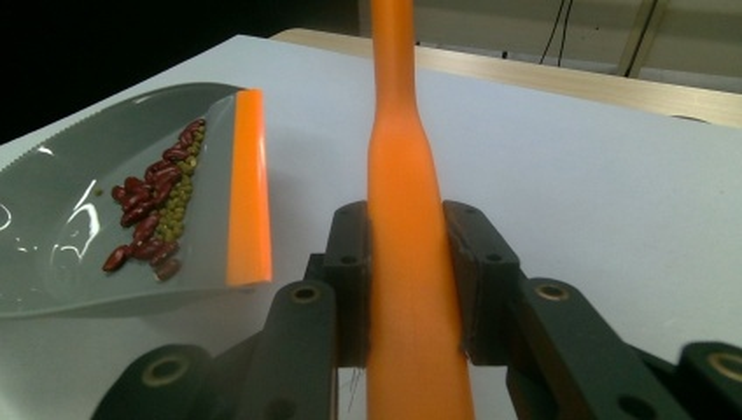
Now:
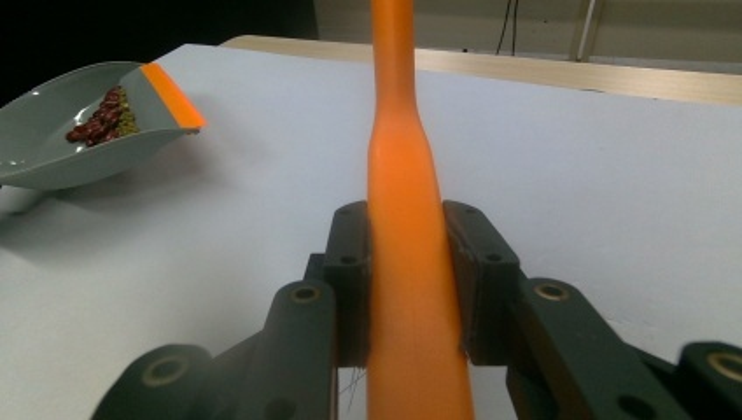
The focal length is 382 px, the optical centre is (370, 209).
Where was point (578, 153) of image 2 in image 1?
[690, 197]
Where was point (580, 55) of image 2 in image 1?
[629, 67]
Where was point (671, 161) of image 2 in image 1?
out of view
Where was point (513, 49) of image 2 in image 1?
[560, 56]
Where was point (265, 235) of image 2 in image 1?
hidden
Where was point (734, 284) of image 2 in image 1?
out of view
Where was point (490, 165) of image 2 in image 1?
[588, 203]
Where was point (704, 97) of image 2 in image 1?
out of view
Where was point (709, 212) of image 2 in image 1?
out of view
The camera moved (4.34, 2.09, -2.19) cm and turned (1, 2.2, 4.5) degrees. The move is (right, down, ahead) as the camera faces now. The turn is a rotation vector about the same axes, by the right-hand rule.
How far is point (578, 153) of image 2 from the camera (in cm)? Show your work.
Match in image 1: (690, 197)
Lens distortion: small
With the camera's turn undone = (690, 197) rotated by (-1, -2.2, -4.5) degrees = (664, 180)
Parallax in x = 664 − 578 = 86 px
Pixels from centre = 664 − 370 = 294 px
Depth = (focal length × move right − pixels from centre × move ahead) / parallax = (382 × 4.34 − 294 × (-2.19)) / 86 = (1657.88 − (-643.86)) / 86 = 2301.74 / 86 = 26.8 cm
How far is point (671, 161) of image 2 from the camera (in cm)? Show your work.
Match in image 1: out of view, so can't triangulate
Depth by eye ≈ 24.5 cm
